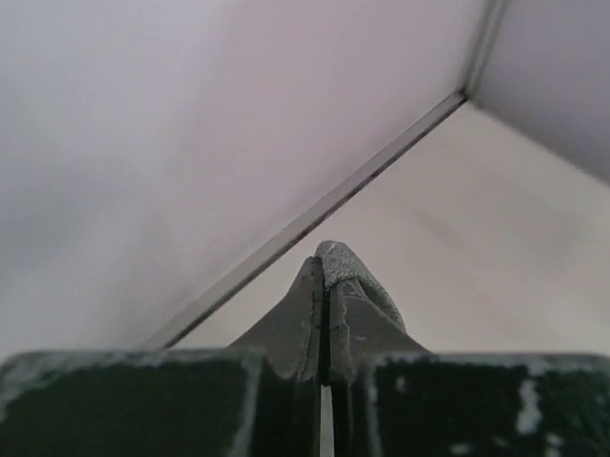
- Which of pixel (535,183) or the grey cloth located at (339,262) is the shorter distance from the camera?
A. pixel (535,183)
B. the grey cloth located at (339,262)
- B
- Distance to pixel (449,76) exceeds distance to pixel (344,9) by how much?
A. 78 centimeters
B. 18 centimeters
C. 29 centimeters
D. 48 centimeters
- C
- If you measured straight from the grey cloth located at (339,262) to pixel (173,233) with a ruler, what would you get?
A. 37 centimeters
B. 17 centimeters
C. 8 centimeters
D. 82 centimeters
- A
